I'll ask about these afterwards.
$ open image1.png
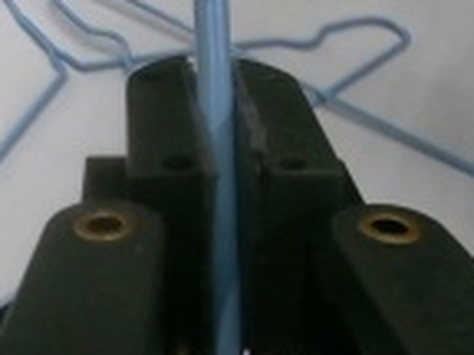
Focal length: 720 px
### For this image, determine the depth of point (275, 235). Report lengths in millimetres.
I'd estimate 86 mm.

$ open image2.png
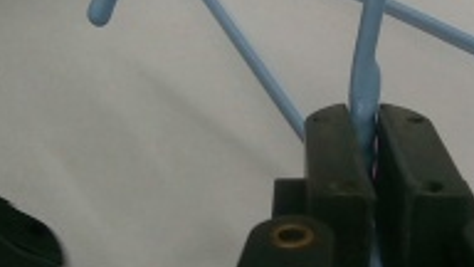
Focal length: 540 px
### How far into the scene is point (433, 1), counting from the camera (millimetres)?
218 mm from the camera.

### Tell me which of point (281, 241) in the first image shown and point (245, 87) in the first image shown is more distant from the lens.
It's point (245, 87) in the first image shown.

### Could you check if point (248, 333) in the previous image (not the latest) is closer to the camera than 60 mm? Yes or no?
No

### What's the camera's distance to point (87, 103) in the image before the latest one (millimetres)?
It's 393 mm away.

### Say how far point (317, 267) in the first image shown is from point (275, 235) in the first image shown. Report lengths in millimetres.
7 mm

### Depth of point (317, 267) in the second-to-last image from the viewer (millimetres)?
Somewhere near 83 mm.

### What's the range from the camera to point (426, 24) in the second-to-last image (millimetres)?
488 mm, roughly.

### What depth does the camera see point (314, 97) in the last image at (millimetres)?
About 209 mm.

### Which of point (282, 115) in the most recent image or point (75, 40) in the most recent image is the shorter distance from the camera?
Point (282, 115) in the most recent image is nearer.

